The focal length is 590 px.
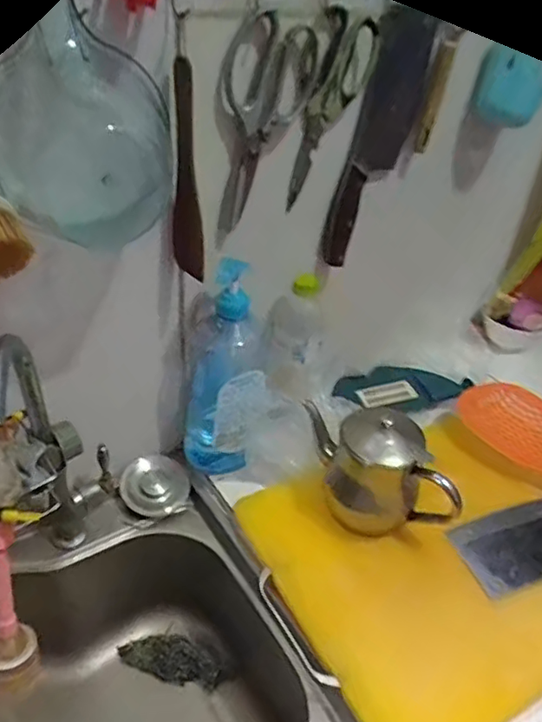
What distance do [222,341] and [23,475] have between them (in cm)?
24.8

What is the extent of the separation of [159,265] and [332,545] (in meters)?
0.35

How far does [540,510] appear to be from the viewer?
68.7cm

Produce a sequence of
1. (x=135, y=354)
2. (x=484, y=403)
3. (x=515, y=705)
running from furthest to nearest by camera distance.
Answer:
(x=484, y=403), (x=135, y=354), (x=515, y=705)

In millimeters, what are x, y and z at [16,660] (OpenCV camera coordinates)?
(-201, 237, 464)

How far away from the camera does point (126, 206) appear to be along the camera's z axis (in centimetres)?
55.0

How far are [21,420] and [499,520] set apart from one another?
53.7 centimetres

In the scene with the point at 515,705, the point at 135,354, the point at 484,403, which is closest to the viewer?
the point at 515,705

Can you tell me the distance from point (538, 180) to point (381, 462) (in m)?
0.59

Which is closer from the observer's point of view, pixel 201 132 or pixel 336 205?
pixel 201 132

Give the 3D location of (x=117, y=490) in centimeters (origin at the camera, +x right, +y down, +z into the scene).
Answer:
(-18.8, 15.8, 71.7)

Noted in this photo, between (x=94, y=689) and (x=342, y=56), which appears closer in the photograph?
(x=342, y=56)

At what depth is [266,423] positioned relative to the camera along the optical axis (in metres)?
0.68

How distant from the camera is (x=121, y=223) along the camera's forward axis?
0.58m

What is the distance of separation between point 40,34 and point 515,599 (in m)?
0.69

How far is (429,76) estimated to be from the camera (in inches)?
27.69

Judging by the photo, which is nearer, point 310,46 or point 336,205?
point 310,46

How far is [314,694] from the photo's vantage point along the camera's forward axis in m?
0.56

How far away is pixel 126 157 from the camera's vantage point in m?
0.51

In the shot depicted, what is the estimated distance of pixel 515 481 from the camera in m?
0.75

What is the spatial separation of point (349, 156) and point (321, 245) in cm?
10.8

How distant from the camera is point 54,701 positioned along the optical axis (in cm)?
68.7

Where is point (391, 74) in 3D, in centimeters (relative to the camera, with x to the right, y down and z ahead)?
(14.4, -34.4, 70.0)
